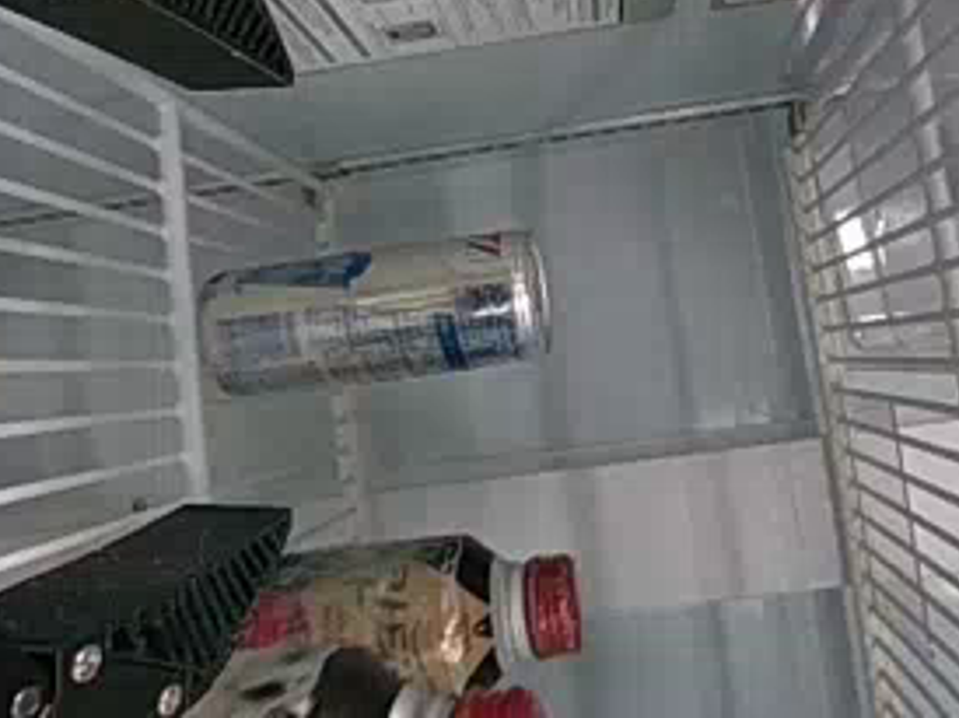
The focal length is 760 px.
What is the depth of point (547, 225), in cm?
45.4
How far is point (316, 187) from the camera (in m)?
0.44
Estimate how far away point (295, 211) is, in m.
0.42
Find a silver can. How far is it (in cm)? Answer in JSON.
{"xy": [390, 313], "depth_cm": 28.4}
